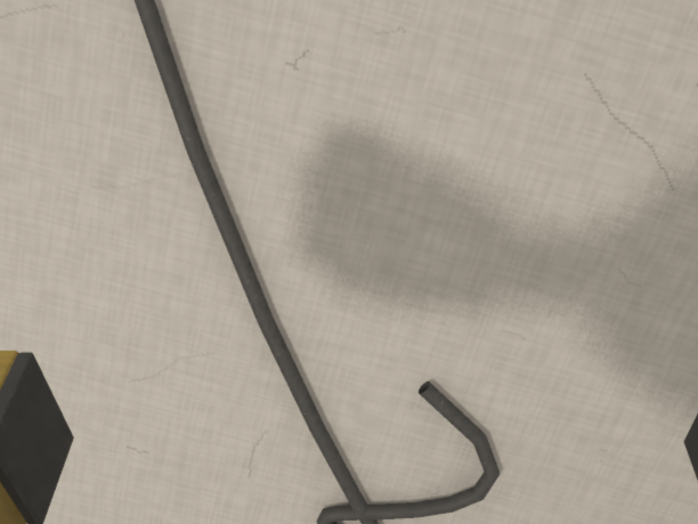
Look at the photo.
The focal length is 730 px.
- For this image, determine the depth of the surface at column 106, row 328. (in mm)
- approximately 232 millimetres
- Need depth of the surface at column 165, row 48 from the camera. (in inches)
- approximately 7.6 inches
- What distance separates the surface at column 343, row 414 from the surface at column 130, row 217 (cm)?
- approximately 9.1 centimetres
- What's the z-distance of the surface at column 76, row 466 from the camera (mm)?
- approximately 254 millimetres
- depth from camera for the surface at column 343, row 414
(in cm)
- approximately 23.7 centimetres
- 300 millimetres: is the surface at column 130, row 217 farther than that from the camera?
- no
